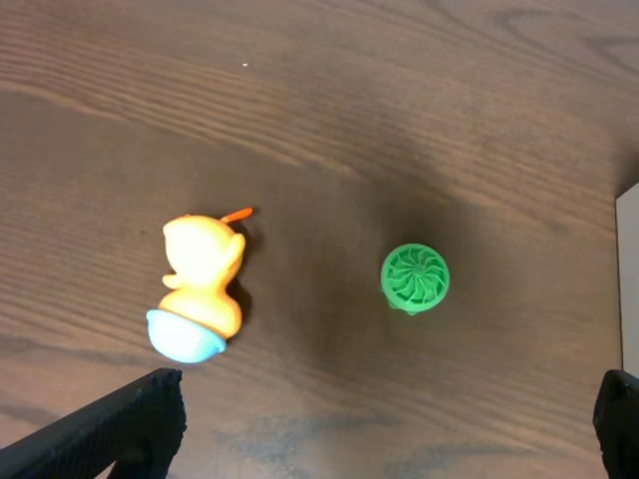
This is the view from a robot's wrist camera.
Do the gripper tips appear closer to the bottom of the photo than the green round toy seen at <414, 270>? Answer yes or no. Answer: yes
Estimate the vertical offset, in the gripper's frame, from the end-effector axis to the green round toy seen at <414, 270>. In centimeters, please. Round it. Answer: down by 9
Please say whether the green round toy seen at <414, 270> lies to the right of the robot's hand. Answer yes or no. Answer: yes
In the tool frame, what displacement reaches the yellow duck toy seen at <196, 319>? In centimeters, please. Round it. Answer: left by 12 / down by 10 / forward by 16
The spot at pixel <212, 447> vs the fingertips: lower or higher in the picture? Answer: lower
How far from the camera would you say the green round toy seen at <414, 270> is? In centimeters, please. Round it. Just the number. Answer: 32
